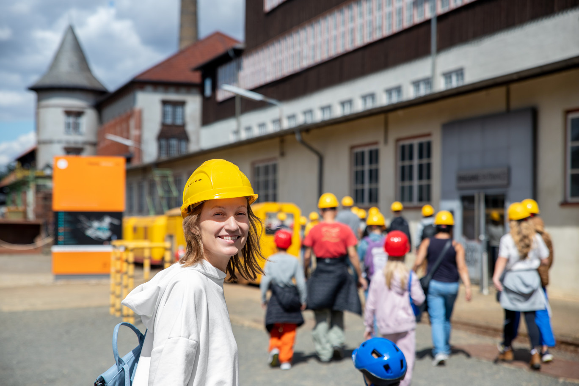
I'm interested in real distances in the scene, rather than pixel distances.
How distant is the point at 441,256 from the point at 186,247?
566 cm

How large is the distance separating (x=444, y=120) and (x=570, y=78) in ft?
12.7

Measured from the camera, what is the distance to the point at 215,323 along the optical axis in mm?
1946

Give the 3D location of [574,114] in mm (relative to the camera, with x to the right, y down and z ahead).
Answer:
(6197, -1713, 13055)

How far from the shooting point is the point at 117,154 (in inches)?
2105

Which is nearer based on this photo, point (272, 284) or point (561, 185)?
point (272, 284)

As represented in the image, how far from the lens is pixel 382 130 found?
18578 mm

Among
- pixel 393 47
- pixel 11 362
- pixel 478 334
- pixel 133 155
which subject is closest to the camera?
pixel 11 362

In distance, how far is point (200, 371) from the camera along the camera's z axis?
1.87 meters

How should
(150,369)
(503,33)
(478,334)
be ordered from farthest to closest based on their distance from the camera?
(503,33)
(478,334)
(150,369)

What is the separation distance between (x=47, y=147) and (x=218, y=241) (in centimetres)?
6478

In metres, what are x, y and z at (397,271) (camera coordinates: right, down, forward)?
(1.05, 0.76, 5.84)

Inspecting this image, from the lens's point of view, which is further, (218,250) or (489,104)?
(489,104)

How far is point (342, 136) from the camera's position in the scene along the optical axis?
806 inches

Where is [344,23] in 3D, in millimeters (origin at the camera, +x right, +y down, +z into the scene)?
(2197, -6759, 23922)

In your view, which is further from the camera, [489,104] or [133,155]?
[133,155]

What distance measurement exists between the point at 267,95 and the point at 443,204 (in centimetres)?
1583

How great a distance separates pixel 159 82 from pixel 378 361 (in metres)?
49.5

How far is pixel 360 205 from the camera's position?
19.6 meters

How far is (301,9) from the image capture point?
2714 cm

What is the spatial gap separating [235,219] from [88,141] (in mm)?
63338

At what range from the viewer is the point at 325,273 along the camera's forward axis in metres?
7.42

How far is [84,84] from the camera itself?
6256 centimetres
